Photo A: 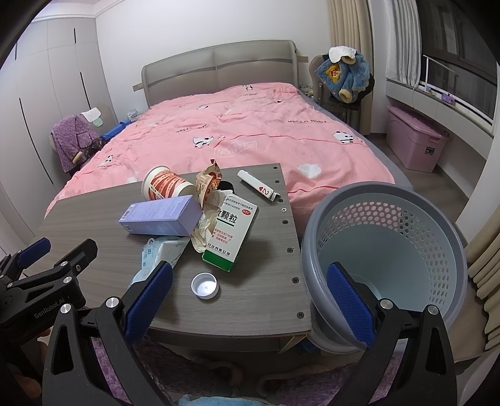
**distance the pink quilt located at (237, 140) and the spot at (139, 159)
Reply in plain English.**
From the pink quilt located at (237, 140) to the spot at (139, 159) it is 40.3 centimeters.

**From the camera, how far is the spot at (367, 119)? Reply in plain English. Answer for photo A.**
In camera coordinates, the spot at (367, 119) has a depth of 165.7 centimeters.

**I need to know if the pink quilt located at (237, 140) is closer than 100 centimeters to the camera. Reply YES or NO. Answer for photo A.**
YES

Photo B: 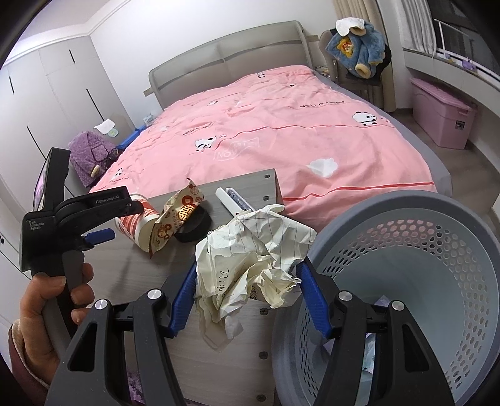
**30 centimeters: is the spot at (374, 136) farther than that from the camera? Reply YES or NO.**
YES

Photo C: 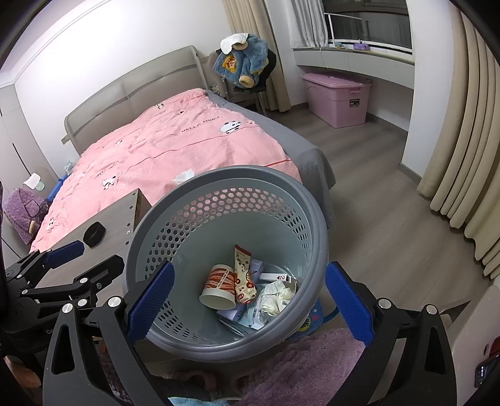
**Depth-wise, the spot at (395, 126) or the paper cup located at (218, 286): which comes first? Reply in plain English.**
Of the spot at (395, 126) and the paper cup located at (218, 286), the lower depth value goes to the paper cup located at (218, 286).

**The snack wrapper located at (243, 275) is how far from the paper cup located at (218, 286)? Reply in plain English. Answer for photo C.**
Straight-line distance, the paper cup located at (218, 286) to the snack wrapper located at (243, 275): 5.7 centimeters.

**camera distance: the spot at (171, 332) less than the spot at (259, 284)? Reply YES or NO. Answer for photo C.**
YES

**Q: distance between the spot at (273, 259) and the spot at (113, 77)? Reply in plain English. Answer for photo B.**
Taking depth into account, the spot at (273, 259) and the spot at (113, 77) are 318.1 centimeters apart.

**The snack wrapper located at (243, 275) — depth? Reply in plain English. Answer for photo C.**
The image puts the snack wrapper located at (243, 275) at a depth of 36.6 centimeters.

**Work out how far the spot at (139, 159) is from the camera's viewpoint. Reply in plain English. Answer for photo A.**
The range from the camera to the spot at (139, 159) is 65.5 centimeters.

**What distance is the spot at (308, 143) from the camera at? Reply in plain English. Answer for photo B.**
The camera's distance to the spot at (308, 143) comes out to 43.2 centimeters.

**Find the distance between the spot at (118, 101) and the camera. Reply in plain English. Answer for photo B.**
The spot at (118, 101) appears at a camera distance of 195.7 centimeters.

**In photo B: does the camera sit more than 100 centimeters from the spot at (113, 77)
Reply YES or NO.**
YES

